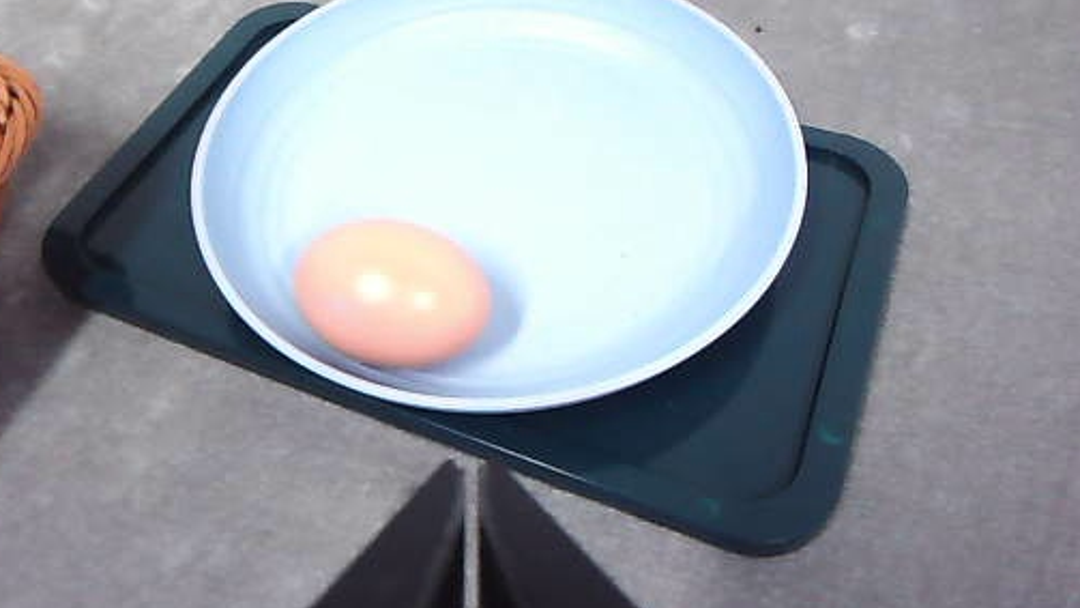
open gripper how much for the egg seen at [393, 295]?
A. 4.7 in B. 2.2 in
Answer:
B
